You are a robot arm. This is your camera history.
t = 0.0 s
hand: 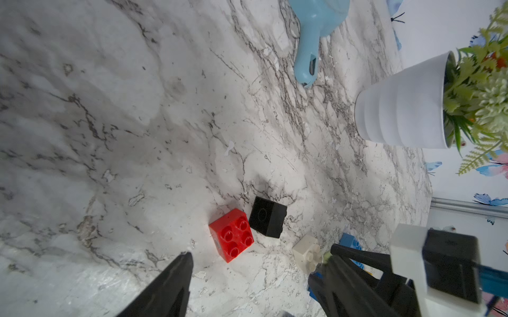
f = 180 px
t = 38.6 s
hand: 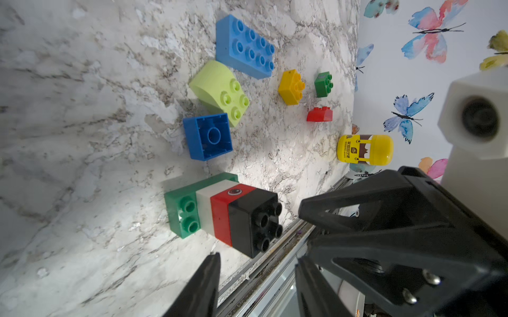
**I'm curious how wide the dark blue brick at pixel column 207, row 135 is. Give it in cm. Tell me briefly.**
Somewhere near 3.7 cm.

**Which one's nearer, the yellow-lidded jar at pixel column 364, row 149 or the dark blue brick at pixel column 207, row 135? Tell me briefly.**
the dark blue brick

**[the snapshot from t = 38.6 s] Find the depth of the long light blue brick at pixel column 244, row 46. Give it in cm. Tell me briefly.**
Somewhere near 16.5 cm.

